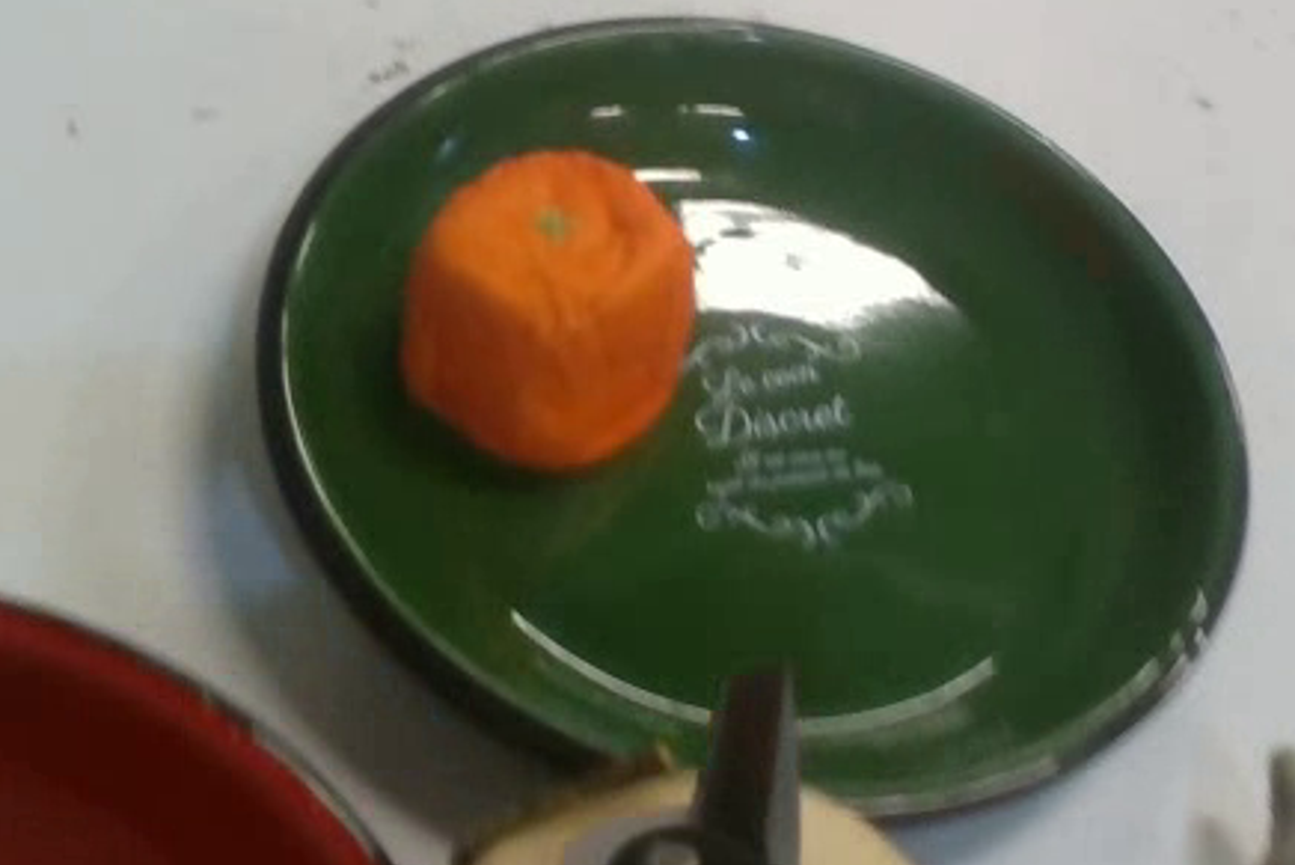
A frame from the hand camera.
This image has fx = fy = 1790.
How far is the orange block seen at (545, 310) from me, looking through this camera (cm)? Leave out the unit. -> 37.8
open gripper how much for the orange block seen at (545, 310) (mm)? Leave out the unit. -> 63
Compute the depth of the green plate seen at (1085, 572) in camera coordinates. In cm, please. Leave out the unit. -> 42.8
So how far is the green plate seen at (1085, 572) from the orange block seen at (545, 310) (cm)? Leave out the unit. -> 14.4
